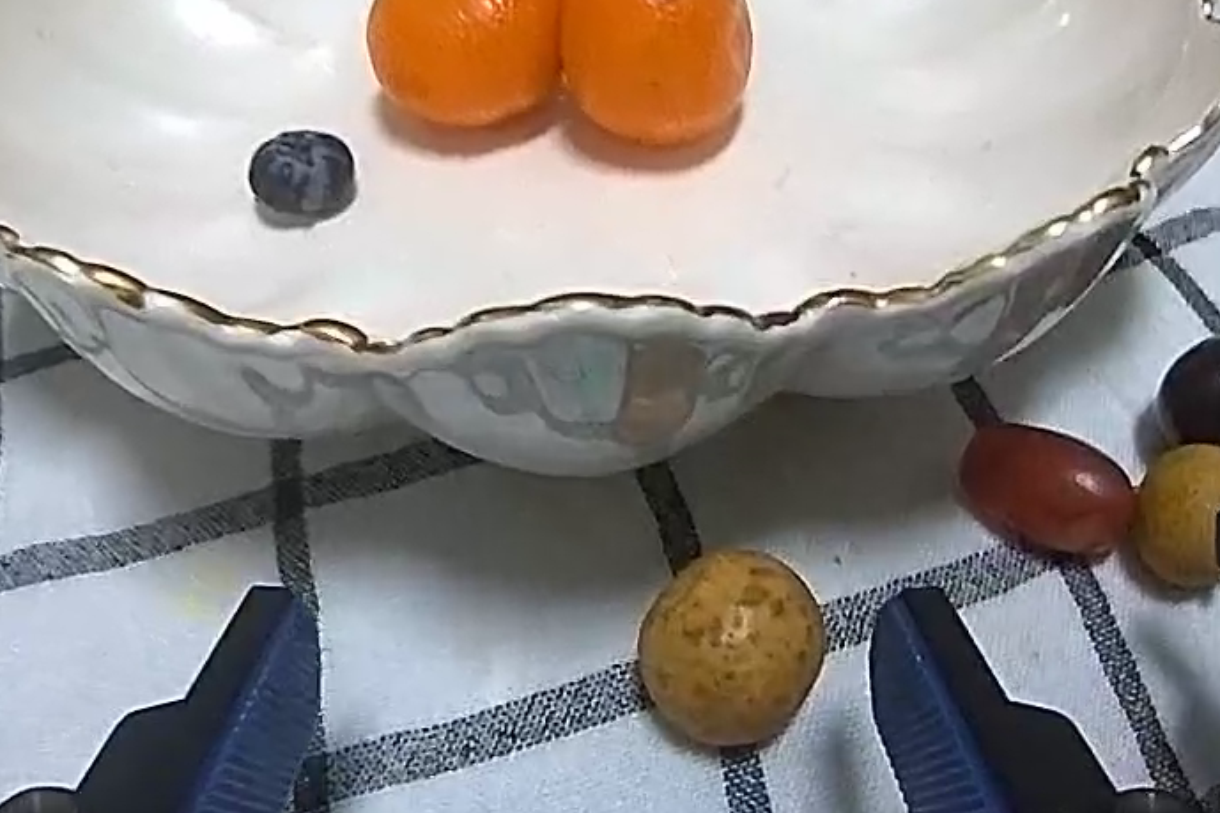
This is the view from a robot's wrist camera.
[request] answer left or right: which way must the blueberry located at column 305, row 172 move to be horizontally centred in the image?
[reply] right
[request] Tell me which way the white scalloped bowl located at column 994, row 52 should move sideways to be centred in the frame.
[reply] left
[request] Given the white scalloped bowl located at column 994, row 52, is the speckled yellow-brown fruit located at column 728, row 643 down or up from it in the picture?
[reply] down
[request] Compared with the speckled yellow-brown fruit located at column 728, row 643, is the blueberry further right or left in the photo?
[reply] left
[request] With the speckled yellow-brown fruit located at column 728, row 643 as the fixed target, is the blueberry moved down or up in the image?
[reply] down
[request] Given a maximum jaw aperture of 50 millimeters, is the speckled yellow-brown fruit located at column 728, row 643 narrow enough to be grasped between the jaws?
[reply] yes
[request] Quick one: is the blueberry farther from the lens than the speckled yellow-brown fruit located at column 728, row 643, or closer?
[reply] farther
